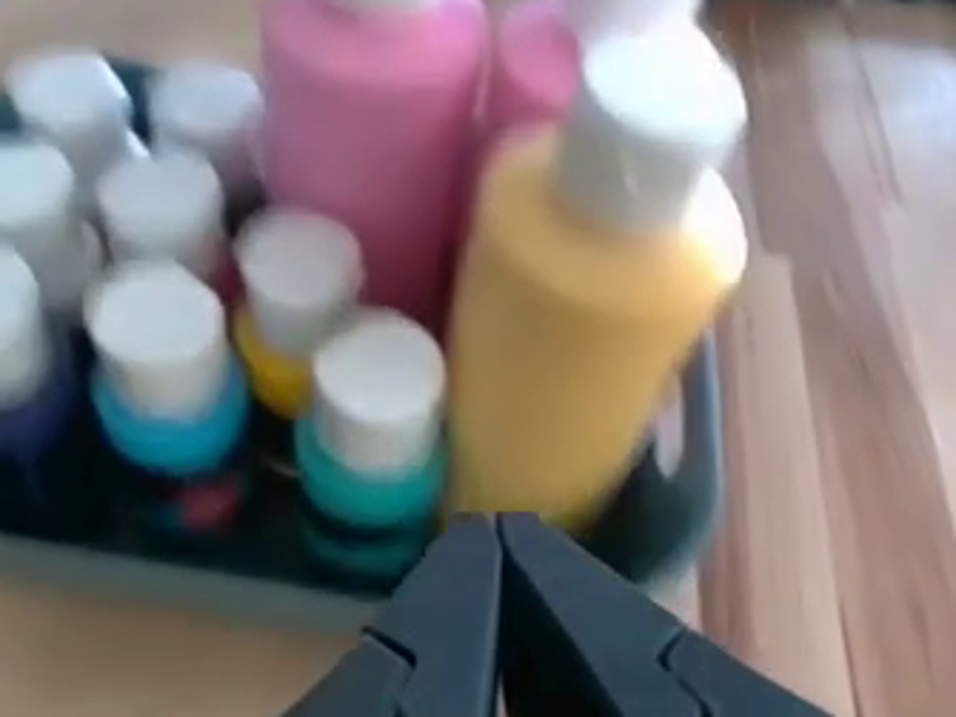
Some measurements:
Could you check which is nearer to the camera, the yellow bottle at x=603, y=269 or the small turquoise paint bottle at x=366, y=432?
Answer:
the yellow bottle
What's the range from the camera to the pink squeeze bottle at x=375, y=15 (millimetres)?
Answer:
about 186 millimetres
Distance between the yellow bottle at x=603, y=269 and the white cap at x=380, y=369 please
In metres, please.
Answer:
about 0.055 metres
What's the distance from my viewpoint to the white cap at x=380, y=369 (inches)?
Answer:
about 7.6 inches
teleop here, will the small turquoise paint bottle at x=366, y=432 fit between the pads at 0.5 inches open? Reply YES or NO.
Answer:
NO
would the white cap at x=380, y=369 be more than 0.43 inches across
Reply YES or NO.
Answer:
YES
